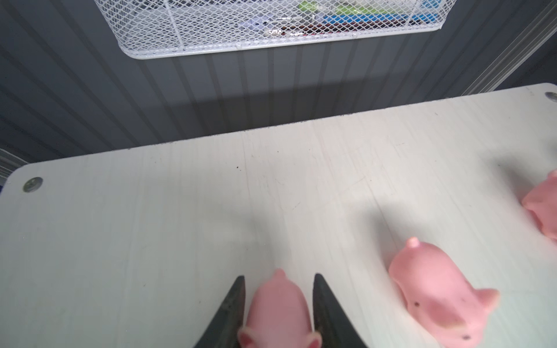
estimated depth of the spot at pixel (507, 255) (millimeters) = 124
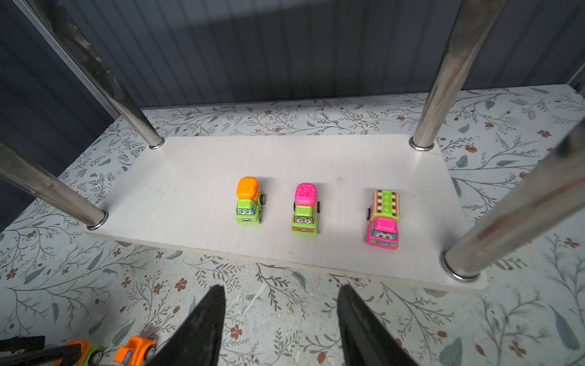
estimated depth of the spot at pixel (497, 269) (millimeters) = 239
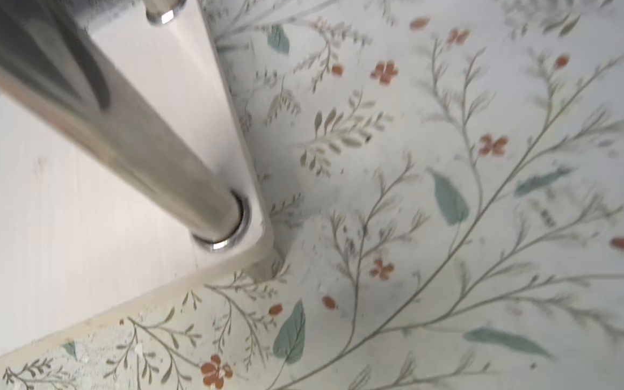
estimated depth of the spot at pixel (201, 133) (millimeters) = 187
